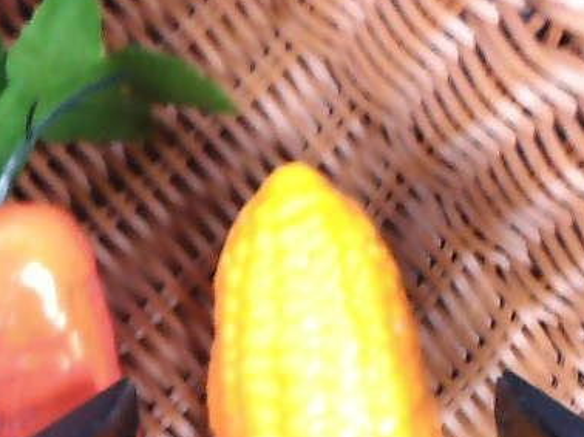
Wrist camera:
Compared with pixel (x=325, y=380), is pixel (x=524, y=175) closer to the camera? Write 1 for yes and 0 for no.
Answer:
0
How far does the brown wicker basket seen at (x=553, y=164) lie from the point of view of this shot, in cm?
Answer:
The distance between the camera and the brown wicker basket seen at (x=553, y=164) comes out to 14.5 centimeters.
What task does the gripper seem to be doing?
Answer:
It seems to be reaching for an object on the woven surface to pick it up.
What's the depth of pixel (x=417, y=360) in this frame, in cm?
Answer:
The estimated depth of pixel (x=417, y=360) from the camera is 13.9 centimeters.
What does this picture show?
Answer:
It shows a close-up of a yellow ear of corn, a glossy orange-red object and some green leaves on brown wicker, with dark gripper tips near the bottom.
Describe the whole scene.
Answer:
A yellow toy-like ear of corn lies on a brown woven wicker surface, with a shiny orange-red object to its left. Green leaves with a thin stem are in the upper left corner. The dark tips of a gripper show at the lower edge of the view.
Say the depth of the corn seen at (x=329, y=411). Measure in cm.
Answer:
In this image, the depth of the corn seen at (x=329, y=411) is roughly 12.7 centimeters.
